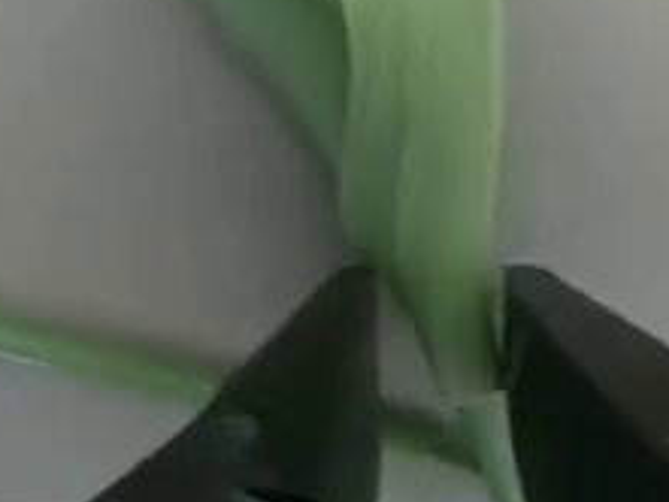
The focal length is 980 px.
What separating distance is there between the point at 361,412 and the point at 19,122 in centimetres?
5.2

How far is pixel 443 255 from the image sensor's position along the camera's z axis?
105 millimetres

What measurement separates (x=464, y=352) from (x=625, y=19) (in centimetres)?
4.1

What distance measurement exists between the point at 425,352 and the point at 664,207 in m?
0.03

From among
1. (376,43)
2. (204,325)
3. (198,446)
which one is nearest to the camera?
(198,446)

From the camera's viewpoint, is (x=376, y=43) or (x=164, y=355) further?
(x=164, y=355)

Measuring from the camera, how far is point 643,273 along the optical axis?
0.378ft

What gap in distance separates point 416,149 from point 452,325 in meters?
0.02

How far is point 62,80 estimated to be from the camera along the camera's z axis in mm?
110

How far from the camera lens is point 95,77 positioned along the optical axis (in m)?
0.11

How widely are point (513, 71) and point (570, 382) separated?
3.9 cm

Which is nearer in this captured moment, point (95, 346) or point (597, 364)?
point (597, 364)

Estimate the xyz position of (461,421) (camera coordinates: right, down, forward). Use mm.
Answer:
(15, 20, 118)

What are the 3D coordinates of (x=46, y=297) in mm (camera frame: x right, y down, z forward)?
(-34, 5, 117)

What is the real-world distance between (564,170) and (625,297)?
0.68 inches

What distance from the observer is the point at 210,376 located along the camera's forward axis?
120 millimetres

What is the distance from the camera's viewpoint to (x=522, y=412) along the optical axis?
0.327ft

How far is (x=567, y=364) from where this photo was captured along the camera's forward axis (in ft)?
0.28

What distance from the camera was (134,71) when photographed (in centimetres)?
10.9

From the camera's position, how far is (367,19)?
0.10 metres

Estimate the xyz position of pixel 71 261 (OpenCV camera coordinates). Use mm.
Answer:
(-31, 1, 116)

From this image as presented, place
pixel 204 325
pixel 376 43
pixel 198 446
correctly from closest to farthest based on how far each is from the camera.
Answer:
pixel 198 446 → pixel 376 43 → pixel 204 325
